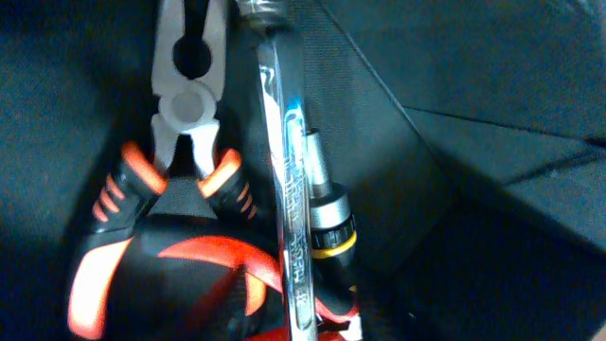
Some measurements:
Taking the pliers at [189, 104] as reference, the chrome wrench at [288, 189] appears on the right side in the photo.
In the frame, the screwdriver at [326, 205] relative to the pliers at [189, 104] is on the right.
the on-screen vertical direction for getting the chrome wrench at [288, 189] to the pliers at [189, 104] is up
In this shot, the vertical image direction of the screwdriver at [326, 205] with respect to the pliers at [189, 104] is down.
